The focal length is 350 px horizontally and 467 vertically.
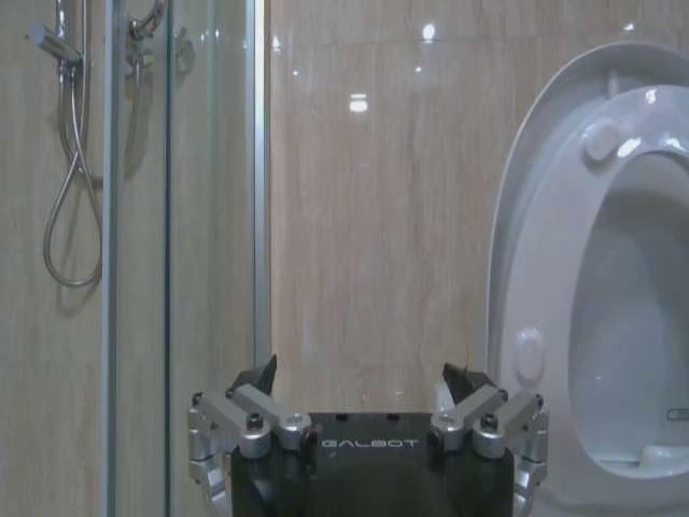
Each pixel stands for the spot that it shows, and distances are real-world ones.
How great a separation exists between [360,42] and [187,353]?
0.651 meters

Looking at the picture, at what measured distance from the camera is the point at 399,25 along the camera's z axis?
82.4 cm

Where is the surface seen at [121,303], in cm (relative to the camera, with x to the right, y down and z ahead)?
(-22.6, 3.1, 35.5)

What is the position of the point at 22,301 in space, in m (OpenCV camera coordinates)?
(-0.770, 0.070, 0.840)

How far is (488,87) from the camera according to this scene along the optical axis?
805mm

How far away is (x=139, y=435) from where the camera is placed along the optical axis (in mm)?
371

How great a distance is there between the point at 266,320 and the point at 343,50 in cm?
50.7

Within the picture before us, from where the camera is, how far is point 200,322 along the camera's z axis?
519 mm

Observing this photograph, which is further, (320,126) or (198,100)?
(320,126)

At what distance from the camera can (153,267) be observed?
0.392 m

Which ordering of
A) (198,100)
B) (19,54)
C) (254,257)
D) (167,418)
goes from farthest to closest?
1. (19,54)
2. (254,257)
3. (198,100)
4. (167,418)

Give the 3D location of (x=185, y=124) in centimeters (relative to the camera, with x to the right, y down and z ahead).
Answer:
(-21.5, -14.1, 47.7)

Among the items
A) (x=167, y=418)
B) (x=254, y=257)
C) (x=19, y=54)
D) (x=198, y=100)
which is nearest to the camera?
(x=167, y=418)

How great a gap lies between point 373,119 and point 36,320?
875 mm

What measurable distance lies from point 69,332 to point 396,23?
0.950m

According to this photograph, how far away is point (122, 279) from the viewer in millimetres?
358

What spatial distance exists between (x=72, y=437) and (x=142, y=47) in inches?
28.61

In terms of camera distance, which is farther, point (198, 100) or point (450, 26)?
point (450, 26)

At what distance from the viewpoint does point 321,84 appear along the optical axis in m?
0.823

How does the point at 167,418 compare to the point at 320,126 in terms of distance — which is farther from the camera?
the point at 320,126

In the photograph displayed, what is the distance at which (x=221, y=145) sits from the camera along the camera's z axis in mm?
610

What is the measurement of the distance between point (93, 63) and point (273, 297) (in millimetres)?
615

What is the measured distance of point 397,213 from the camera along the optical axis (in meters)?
0.784
